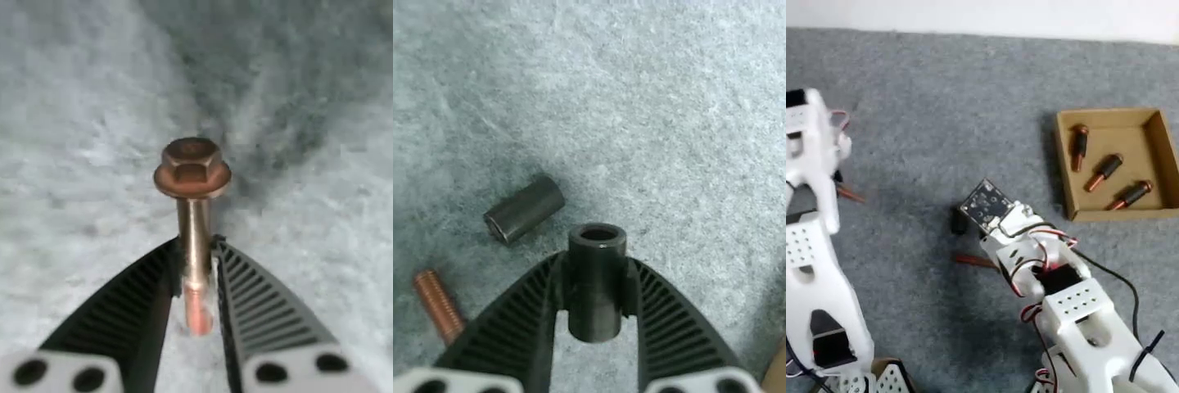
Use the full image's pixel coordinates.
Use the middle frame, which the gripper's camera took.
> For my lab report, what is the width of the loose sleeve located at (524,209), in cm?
approximately 1.7 cm
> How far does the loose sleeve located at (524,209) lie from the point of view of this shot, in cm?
approximately 16.5 cm
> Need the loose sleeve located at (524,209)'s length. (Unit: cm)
approximately 3.6 cm
